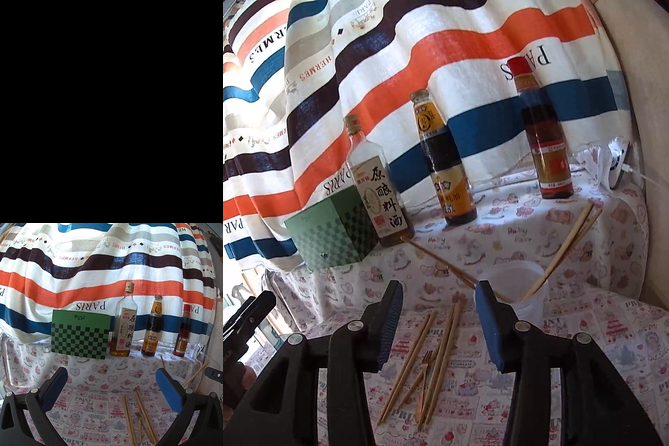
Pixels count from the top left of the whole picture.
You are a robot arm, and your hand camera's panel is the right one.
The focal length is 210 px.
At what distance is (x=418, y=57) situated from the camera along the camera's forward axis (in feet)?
0.838

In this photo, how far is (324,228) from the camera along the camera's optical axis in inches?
13.62

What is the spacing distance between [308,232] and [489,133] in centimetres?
37.8

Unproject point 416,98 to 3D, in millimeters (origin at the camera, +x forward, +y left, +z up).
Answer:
(304, 47, 208)

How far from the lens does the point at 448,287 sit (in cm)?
37.7

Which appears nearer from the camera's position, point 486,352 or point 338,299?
point 486,352

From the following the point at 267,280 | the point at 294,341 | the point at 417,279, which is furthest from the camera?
the point at 267,280

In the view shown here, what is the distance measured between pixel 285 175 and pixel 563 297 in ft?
2.307

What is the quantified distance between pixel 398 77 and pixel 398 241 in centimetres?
30.8

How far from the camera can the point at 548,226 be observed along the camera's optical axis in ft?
0.993

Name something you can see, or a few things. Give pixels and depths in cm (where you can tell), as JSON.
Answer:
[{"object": "cup", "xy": [529, 275], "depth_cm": 27.5}, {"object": "desk", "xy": [628, 343]}, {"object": "small fork", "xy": [427, 360], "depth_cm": 27.2}]

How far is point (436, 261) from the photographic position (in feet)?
1.178

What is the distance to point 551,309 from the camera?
0.968ft

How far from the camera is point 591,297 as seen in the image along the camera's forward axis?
27.7cm

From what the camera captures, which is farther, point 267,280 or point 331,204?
point 267,280

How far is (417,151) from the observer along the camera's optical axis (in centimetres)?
36.9

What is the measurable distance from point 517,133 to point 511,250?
19.2cm

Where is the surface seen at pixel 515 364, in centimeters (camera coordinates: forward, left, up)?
(6.1, -2.6, -5.1)
